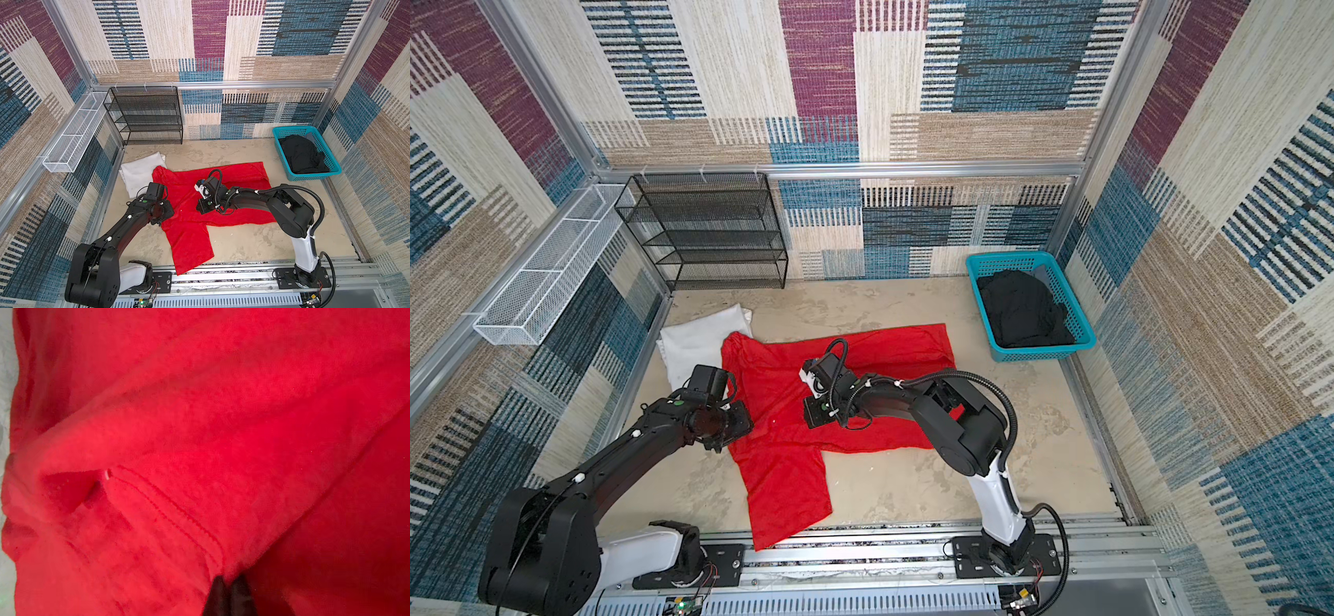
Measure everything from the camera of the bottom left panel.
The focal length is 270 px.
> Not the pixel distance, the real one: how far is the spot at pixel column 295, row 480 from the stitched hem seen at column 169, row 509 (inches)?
Roughly 2.1 inches
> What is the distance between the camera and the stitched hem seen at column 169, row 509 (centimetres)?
Roughly 11.0 centimetres
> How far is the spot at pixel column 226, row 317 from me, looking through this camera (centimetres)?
Roughly 8.4 centimetres
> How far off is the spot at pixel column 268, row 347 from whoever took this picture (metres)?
Roughly 0.076 metres
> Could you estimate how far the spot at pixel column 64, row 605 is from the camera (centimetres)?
Roughly 16.8 centimetres
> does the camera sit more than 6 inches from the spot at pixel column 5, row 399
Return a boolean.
True
